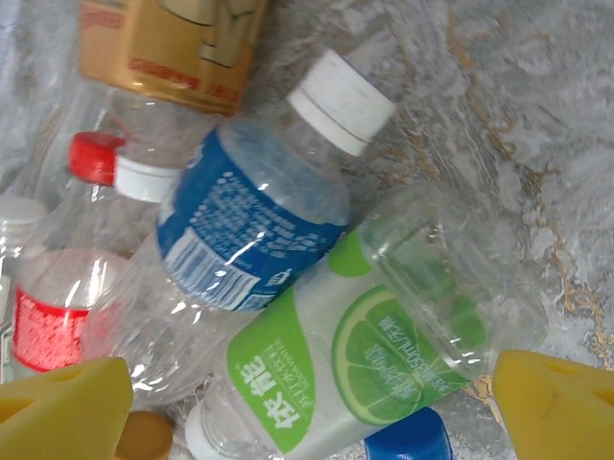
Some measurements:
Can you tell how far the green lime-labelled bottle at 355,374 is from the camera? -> 11.1cm.
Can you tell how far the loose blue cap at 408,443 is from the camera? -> 12.4cm.
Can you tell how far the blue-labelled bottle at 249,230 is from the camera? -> 11.6cm.
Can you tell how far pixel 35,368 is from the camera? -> 19.8cm.
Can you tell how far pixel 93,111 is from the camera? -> 23.6cm.
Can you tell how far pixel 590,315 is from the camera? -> 12.9cm.
